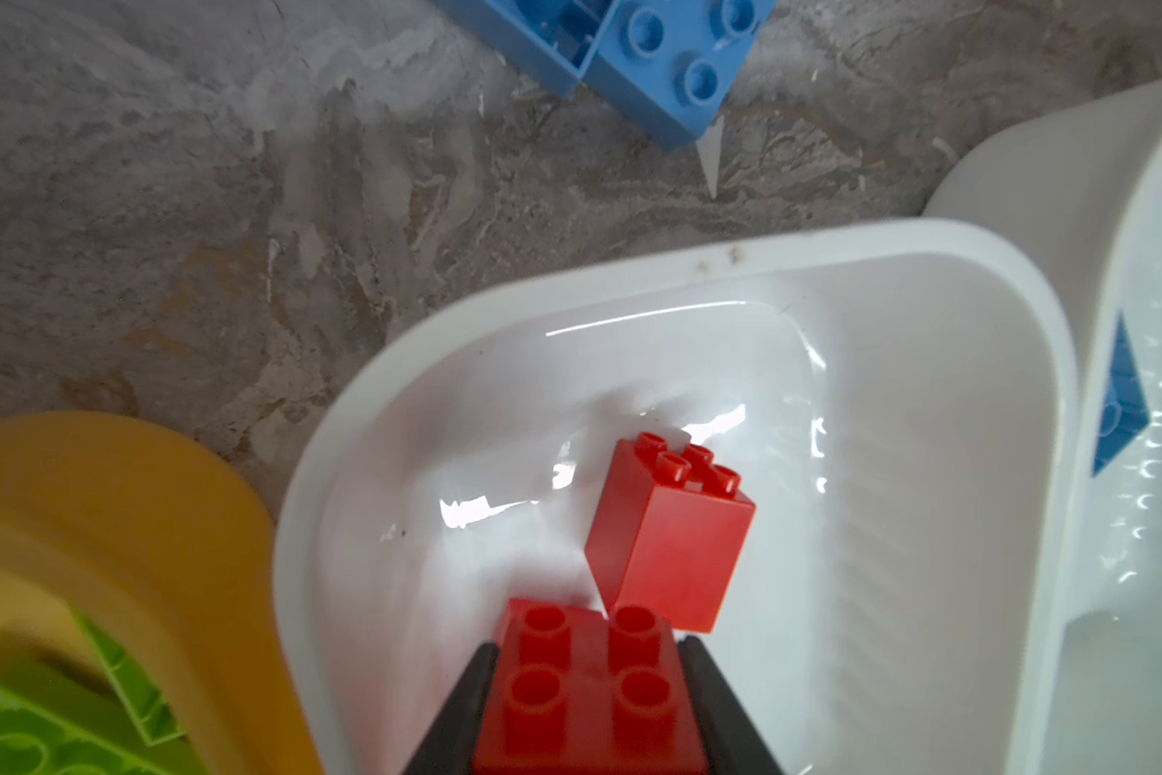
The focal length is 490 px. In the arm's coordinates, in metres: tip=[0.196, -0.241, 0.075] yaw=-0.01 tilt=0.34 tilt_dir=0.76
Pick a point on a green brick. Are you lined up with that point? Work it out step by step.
Green brick: at (42, 746)
Where the gripper would land: (533, 516)
Gap right in the picture ≈ -0.128 m
Gap up in the picture ≈ -0.040 m
Picture right, in the arm's axes = (cos(yaw), sin(yaw)) = (cos(-0.01), sin(-0.01)) = (1.000, -0.010)
Picture up, in the arm's axes = (-sin(yaw), cos(yaw)) = (0.010, 1.000)
Move = gap right × picture right + gap up × picture up = -0.128 × (1.000, -0.010) + (-0.040) × (0.010, 1.000) = (-0.128, -0.039) m
Target = tip + move = (0.196, -0.241) + (-0.128, -0.039) = (0.068, -0.280) m
Distance to move = √((-0.128)² + (-0.039)²) = 0.134 m
Lined up (within 0.02 m)? 0.134 ≥ 0.02, so no
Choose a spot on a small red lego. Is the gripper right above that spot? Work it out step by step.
Small red lego: at (672, 517)
Where the gripper would land: (533, 516)
Gap right in the picture ≈ 0.032 m
Gap up in the picture ≈ 0.010 m
Picture right, in the arm's axes = (cos(yaw), sin(yaw)) = (cos(-0.01), sin(-0.01)) = (1.000, -0.010)
Picture up, in the arm's axes = (-sin(yaw), cos(yaw)) = (0.010, 1.000)
Move = gap right × picture right + gap up × picture up = 0.032 × (1.000, -0.010) + 0.010 × (0.010, 1.000) = (0.032, 0.010) m
Target = tip + move = (0.196, -0.241) + (0.032, 0.010) = (0.228, -0.231) m
Distance to move = √(0.032² + 0.010²) = 0.034 m
Lined up (within 0.02 m)? 0.034 ≥ 0.02, so no
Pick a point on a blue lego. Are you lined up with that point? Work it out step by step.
Blue lego: at (633, 14)
Where the gripper would land: (533, 516)
Gap right in the picture ≈ 0.021 m
Gap up in the picture ≈ 0.120 m
Picture right, in the arm's axes = (cos(yaw), sin(yaw)) = (cos(-0.01), sin(-0.01)) = (1.000, -0.010)
Picture up, in the arm's axes = (-sin(yaw), cos(yaw)) = (0.010, 1.000)
Move = gap right × picture right + gap up × picture up = 0.021 × (1.000, -0.010) + 0.120 × (0.010, 1.000) = (0.022, 0.120) m
Target = tip + move = (0.196, -0.241) + (0.022, 0.120) = (0.218, -0.121) m
Distance to move = √(0.022² + 0.120²) = 0.122 m
Lined up (within 0.02 m)? 0.122 ≥ 0.02, so no
